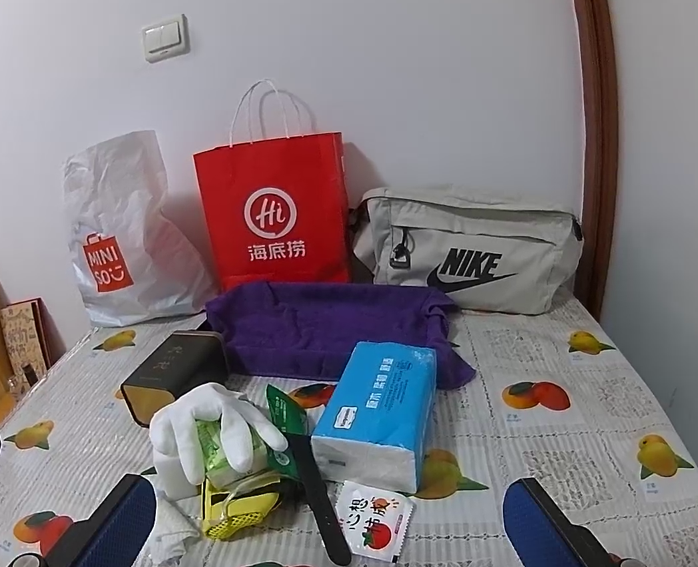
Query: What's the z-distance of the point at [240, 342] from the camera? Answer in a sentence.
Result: The scene depth at the point at [240, 342] is 56.2 cm.
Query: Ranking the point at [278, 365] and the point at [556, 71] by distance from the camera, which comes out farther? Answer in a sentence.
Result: Looking at the point at [278, 365] and the point at [556, 71], the one further back is the point at [556, 71].
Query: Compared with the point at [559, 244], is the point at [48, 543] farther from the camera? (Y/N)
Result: N
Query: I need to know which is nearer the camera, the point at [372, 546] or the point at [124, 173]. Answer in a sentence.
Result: The point at [372, 546] and the point at [124, 173] differ in depth, and the closer of them is the point at [372, 546].
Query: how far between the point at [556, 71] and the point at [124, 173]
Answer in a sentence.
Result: The direct distance between the point at [556, 71] and the point at [124, 173] works out to 78.8 cm.
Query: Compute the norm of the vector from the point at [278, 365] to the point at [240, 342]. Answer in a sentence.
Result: The real-world distance between the point at [278, 365] and the point at [240, 342] is approximately 10.2 cm.
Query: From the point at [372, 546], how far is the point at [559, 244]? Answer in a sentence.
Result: The segment joining the point at [372, 546] and the point at [559, 244] has a length of 52.7 cm.
